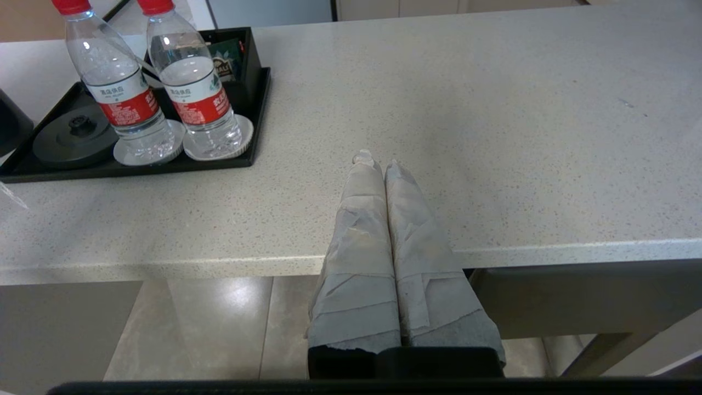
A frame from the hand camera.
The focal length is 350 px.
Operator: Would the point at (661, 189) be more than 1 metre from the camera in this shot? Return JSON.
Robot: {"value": false}
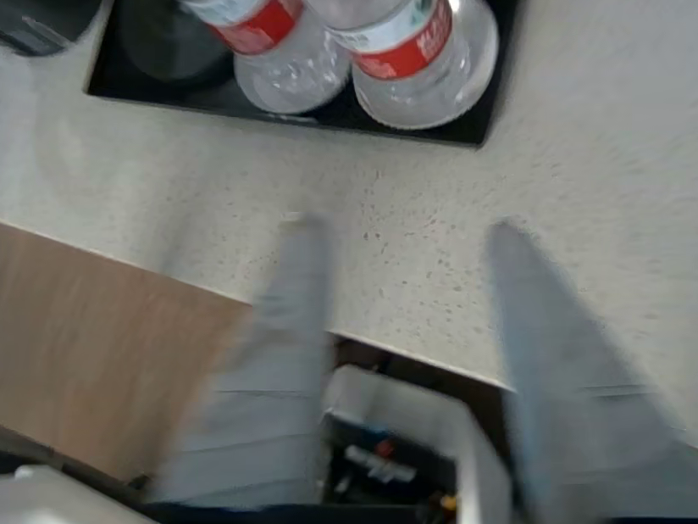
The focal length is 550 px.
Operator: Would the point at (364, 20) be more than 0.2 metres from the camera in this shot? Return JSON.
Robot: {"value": true}
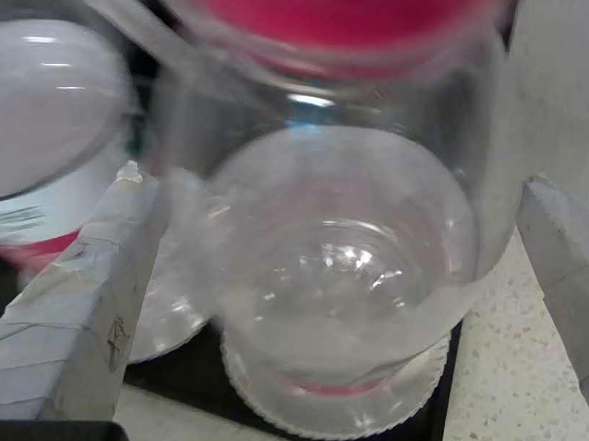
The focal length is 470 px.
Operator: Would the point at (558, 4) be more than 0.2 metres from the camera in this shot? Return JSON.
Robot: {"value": true}
